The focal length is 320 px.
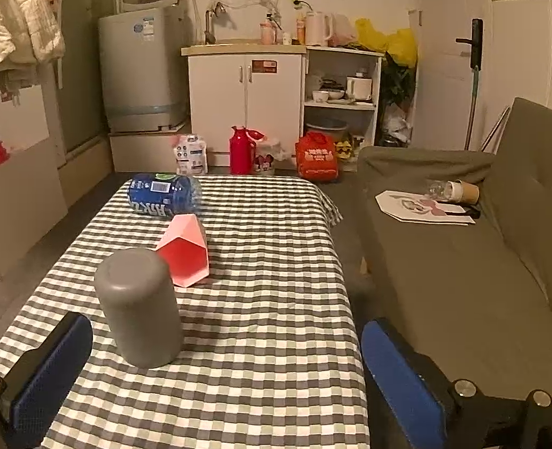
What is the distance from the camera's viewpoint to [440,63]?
157.6 cm

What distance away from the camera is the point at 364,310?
106.9 centimetres

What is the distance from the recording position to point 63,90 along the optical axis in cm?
140.0

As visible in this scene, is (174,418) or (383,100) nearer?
(174,418)

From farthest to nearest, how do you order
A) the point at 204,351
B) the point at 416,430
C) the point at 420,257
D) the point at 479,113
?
the point at 479,113, the point at 420,257, the point at 204,351, the point at 416,430

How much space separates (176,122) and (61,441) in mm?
1992

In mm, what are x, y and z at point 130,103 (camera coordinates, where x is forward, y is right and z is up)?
(1792, -897, 770)

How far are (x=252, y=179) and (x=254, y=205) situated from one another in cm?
11.2

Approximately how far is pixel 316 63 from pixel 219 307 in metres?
2.003

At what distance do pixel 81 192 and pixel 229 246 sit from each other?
1644mm

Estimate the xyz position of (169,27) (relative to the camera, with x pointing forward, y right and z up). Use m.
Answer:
(1.644, -0.613, 1.216)

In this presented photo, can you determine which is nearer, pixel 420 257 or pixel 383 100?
pixel 420 257

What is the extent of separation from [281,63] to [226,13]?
0.664 meters

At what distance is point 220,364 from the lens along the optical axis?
11.32 inches

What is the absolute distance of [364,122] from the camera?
6.813 feet

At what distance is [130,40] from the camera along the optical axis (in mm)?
1570

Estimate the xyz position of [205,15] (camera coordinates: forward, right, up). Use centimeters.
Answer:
(192.4, -45.0, 149.4)

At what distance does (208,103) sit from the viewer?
6.235 ft

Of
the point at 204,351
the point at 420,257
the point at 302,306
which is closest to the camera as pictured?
the point at 204,351

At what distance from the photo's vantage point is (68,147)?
1.535m

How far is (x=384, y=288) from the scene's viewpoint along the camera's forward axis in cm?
78.3

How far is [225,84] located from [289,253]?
1682 millimetres

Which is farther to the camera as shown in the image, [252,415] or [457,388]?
[252,415]
